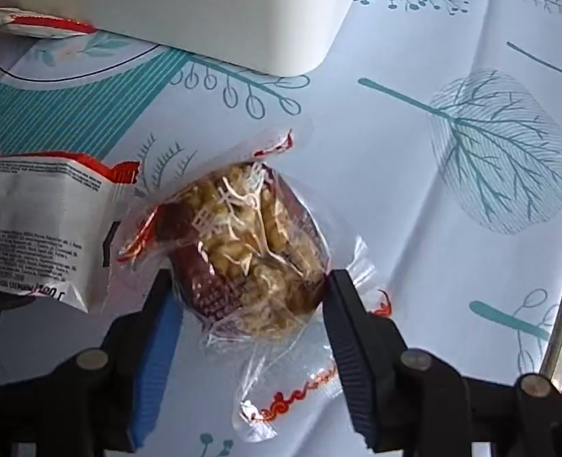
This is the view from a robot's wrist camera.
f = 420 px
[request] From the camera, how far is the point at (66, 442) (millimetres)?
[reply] 55
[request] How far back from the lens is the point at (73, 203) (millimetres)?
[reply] 119
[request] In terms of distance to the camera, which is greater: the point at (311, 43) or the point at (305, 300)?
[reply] point at (311, 43)
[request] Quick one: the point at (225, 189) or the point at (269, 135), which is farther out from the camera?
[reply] point at (269, 135)
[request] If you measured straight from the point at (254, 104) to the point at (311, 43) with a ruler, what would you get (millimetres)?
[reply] 41
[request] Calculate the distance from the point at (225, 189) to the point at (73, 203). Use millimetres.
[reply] 52
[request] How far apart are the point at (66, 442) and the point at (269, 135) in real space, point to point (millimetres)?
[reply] 157
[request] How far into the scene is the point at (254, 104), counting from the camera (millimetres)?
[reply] 194
